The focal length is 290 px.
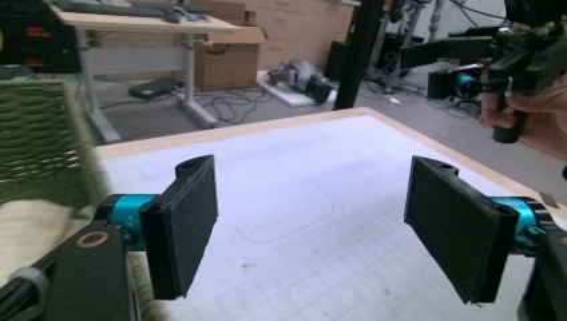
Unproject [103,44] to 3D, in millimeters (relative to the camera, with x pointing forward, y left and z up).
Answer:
(1907, 1193, 767)

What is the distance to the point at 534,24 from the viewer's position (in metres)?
0.240

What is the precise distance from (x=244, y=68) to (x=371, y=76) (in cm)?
185.3

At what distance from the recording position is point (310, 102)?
8.256ft

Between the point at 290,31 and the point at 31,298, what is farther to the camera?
the point at 290,31

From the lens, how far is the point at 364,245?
34.4 centimetres

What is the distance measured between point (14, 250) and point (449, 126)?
10.111ft

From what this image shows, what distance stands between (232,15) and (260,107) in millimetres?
876

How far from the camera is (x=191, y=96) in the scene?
201.1cm

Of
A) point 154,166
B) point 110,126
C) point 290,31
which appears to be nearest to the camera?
point 154,166

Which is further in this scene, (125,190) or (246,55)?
(246,55)

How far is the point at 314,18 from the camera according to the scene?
3071 millimetres

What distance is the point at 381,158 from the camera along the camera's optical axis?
54.1 centimetres

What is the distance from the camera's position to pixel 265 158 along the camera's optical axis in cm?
47.5

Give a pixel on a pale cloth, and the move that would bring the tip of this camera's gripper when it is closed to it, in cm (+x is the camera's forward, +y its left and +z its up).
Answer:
[27, 228], offset (13.2, 22.8, -5.0)

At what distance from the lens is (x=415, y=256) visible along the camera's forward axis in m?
0.342

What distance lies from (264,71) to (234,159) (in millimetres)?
2722

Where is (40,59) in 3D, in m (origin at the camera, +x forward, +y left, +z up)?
(2.107, 1.778, 0.739)
